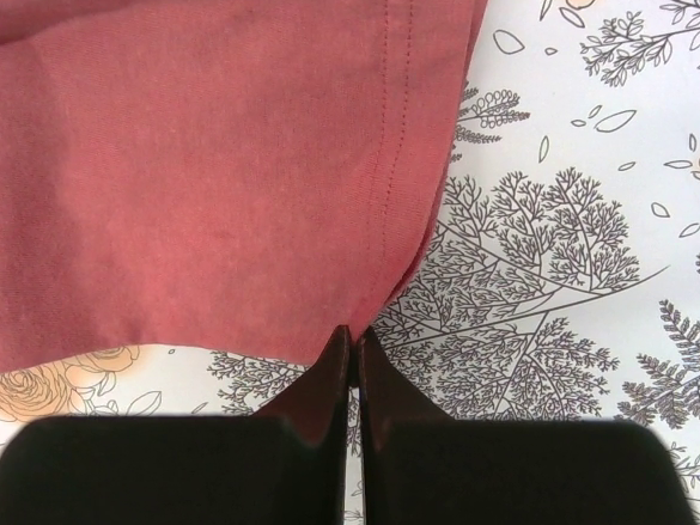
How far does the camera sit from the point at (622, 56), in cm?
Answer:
12.8cm from the camera.
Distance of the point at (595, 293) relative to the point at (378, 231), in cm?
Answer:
I get 7.5cm.
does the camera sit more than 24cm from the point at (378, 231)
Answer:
nope
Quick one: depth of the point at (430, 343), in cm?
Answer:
It's about 16.4cm away.
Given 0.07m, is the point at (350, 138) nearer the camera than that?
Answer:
nope
